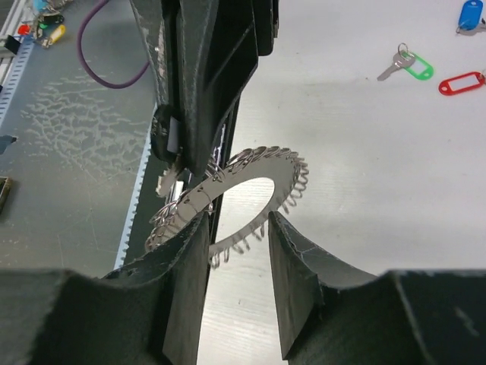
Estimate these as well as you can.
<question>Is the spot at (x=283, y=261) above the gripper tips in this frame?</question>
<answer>no</answer>
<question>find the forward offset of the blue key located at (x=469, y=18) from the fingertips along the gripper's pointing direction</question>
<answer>0.317 metres</answer>
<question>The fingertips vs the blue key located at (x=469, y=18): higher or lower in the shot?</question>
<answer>lower</answer>
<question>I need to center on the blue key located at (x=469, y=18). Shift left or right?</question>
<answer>right</answer>
